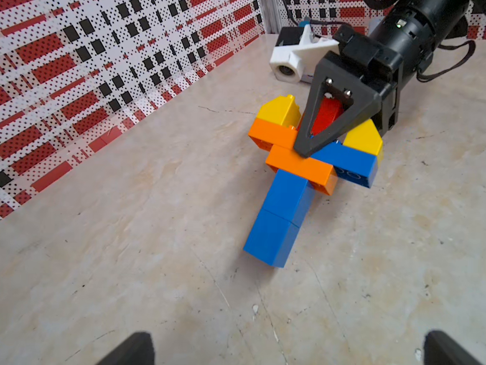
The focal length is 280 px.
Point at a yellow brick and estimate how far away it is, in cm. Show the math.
Location: (362, 137)
Endpoints: (352, 129), (382, 144)
Apparent size = sqrt((382 - 352)**2 + (144 - 129)**2) = 34 px
Real size ~ 2.8 cm
Distance from the camera = focal length * real size / apparent size = 280 * 2.8 / 34 = 23.1 cm
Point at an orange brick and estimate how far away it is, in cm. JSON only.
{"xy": [268, 134], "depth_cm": 27.4}
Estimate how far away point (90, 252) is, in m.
0.360
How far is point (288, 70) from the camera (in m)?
0.310
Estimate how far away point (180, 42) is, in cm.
67.4
